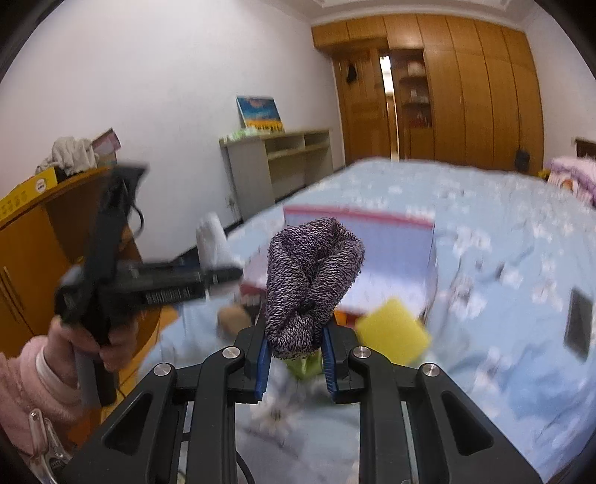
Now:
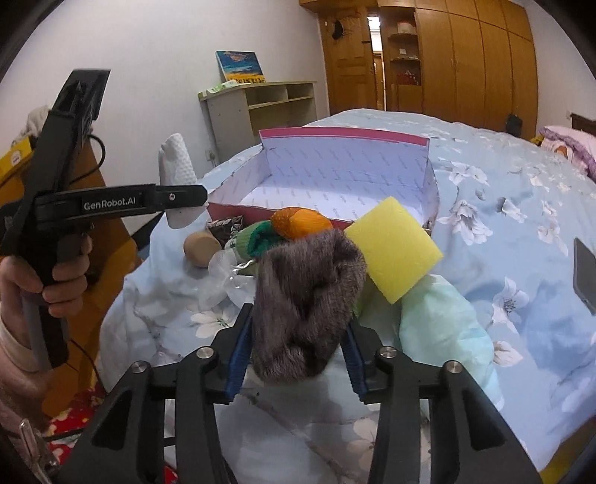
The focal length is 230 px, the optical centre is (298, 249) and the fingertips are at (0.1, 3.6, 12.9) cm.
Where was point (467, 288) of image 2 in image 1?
[453, 362]
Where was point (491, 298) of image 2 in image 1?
[475, 367]
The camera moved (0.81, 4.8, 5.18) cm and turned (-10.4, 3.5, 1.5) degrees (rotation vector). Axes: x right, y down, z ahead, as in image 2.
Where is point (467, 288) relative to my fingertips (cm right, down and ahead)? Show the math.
In image 1: (453, 362)
Lens distortion: too large to triangulate
Estimated depth ≈ 16.2 cm
Right of the camera ≈ 15.1 cm
Down from the camera ≈ 3.4 cm
From the fingertips = (right, down, depth) - fingertips = (15.1, 3.4, 16.2) - (0.1, 3.6, 12.9) = (15.0, -0.2, 3.3) cm
Between the fingers? no
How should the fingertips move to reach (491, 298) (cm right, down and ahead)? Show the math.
In image 1: (475, 367)
Lens distortion: too large to triangulate
Estimated depth ≈ 15.5 cm
Right of the camera ≈ 18.2 cm
Down from the camera ≈ 4.6 cm
From the fingertips = (right, down, depth) - fingertips = (18.2, 4.6, 15.5) - (0.1, 3.6, 12.9) = (18.1, 1.0, 2.6) cm
Between the fingers? no
